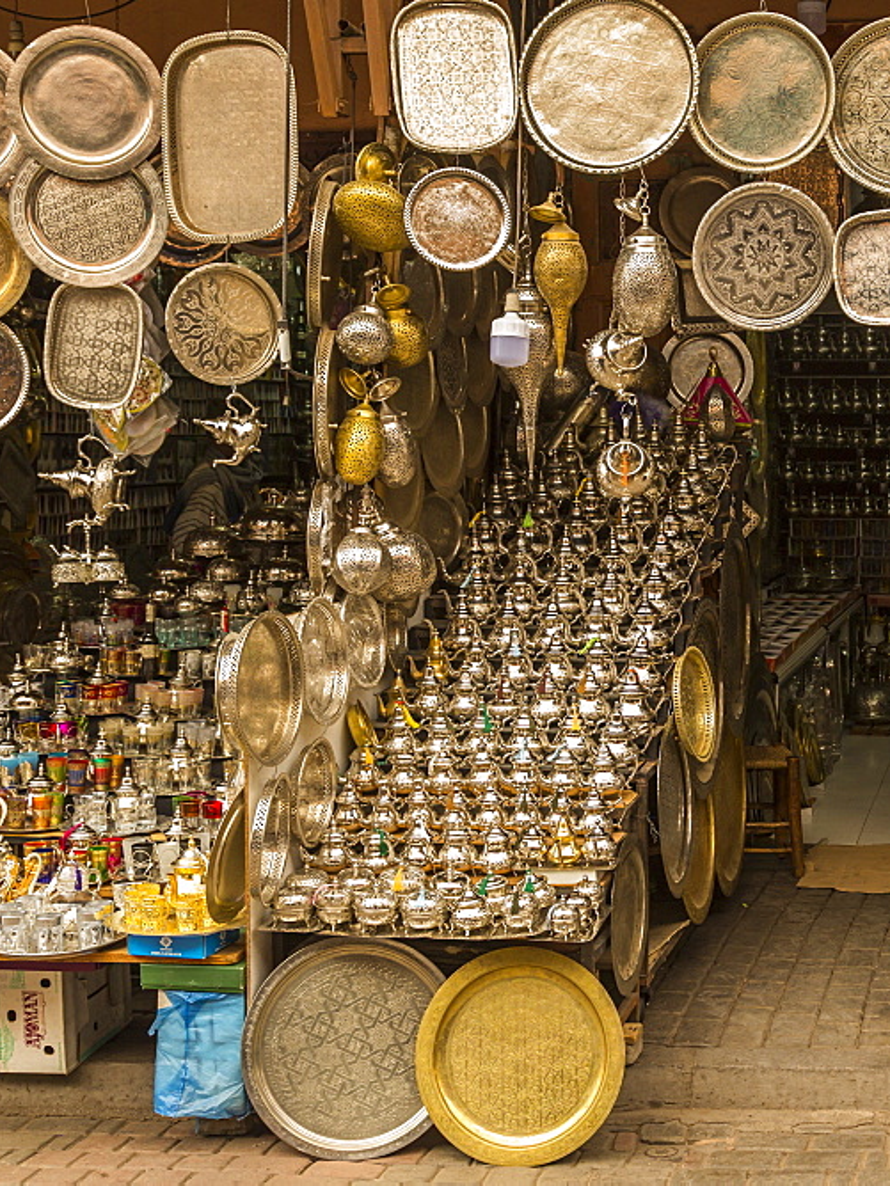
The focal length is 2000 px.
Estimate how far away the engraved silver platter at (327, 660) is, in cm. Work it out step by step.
Opposite edges: (319, 595), (329, 725)
Physical span ≈ 36.6 cm
Apparent span = √((329 − 319)² + (725 − 595)²) = 130 px
Depth = focal length × physical span / apparent span = 2000 × 36.6 / 130 = 563.1 cm
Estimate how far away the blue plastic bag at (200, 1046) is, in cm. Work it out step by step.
Opposite edges: (200, 991), (200, 1118)
Physical span ≈ 33.7 cm
Apparent span = 1118 − 991 = 127 px
Depth = focal length × physical span / apparent span = 2000 × 33.7 / 127 = 530.7 cm
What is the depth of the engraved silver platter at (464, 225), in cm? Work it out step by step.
Opposite edges: (404, 220), (511, 220)
Physical span ≈ 28.8 cm
Apparent span = 511 − 404 = 107 px
Depth = focal length × physical span / apparent span = 2000 × 28.8 / 107 = 538.3 cm
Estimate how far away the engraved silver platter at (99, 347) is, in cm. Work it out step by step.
Opposite edges: (88, 287), (88, 410)
Physical span ≈ 34.2 cm
Apparent span = 410 − 287 = 123 px
Depth = focal length × physical span / apparent span = 2000 × 34.2 / 123 = 556.1 cm
